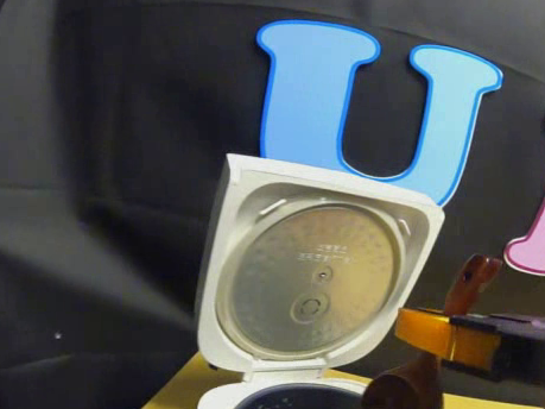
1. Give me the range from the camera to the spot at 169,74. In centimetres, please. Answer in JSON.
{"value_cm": 54.8}
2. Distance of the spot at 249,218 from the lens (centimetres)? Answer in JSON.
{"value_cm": 32.2}
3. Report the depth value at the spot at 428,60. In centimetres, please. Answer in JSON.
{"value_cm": 47.1}
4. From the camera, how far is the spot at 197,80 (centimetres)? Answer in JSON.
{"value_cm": 54.3}
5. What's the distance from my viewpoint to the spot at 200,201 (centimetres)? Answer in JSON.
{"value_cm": 59.7}
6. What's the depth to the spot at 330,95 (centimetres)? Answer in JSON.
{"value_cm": 51.2}
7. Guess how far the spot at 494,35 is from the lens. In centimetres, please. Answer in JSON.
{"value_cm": 44.1}
